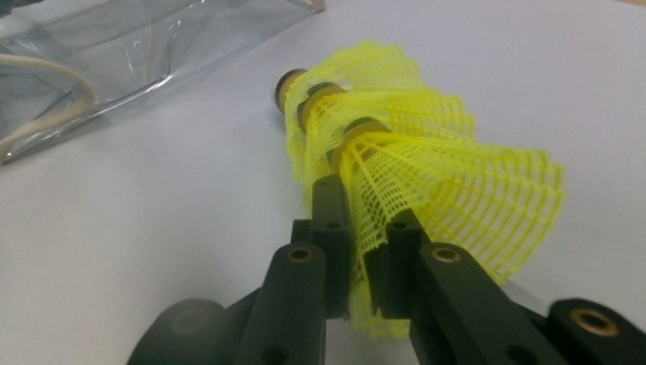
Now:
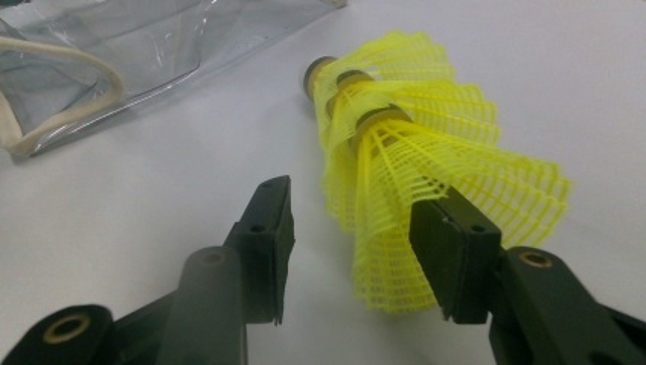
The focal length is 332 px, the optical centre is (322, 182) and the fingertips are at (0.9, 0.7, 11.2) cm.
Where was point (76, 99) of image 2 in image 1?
[51, 107]
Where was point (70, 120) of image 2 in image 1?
[42, 128]
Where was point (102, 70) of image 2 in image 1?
[73, 80]
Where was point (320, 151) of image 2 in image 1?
[286, 161]
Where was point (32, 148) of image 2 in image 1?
[5, 155]
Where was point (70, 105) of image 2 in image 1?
[44, 113]
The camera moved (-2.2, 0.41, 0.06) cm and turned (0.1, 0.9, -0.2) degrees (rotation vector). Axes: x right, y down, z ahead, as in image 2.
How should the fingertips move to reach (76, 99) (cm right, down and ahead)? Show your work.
In image 1: (51, 107)
Lens distortion: small
With the camera's turn undone = (51, 107) rotated by (-0.1, -0.9, 0.2) degrees = (43, 106)
Parallax in x = 43 - 76 = -33 px
Pixels from centre = 43 - 322 = -279 px
Depth = (focal length · move right - pixels from centre · move ahead) / parallax = (332 · (-2.2) - (-279) · 0.06) / (-33) = (-730.4 - (-16.74)) / (-33) = -713.66 / (-33) = 21.6 cm
Right of the camera ≈ -16.2 cm
Down from the camera ≈ -5.4 cm
From the fingertips = (right, down, depth) - fingertips = (-16.2, -5.4, 21.6) - (0.9, 0.7, 11.2) = (-17.1, -6.1, 10.4) cm
Between the fingers? no
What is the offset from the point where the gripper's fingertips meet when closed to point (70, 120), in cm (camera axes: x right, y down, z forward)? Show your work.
In image 1: (42, 128)
Lens distortion: small
With the camera's turn undone = (42, 128) rotated by (-0.1, -0.9, 0.2) degrees = (33, 127)
Parallax in x = 33 - 70 = -37 px
Pixels from centre = 33 - 322 = -289 px
Depth = (focal length · move right - pixels from centre · move ahead) / parallax = (332 · (-2.2) - (-289) · 0.06) / (-37) = (-730.4 - (-17.34)) / (-37) = -713.06 / (-37) = 19.3 cm
Right of the camera ≈ -14.8 cm
Down from the camera ≈ -3.6 cm
From the fingertips = (right, down, depth) - fingertips = (-14.8, -3.6, 19.3) - (0.9, 0.7, 11.2) = (-15.7, -4.3, 8.1) cm
Between the fingers? no
